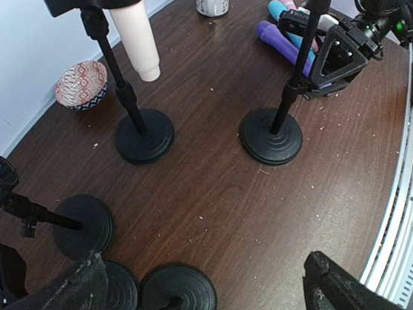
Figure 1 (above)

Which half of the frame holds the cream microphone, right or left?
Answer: left
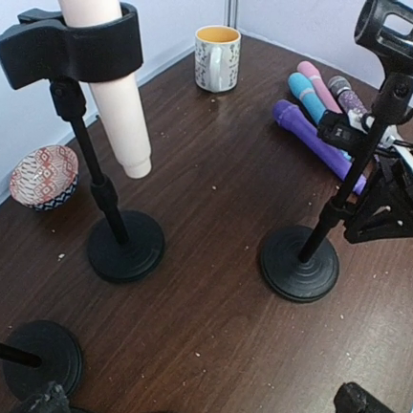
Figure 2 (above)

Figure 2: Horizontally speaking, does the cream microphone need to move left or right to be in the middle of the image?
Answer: right
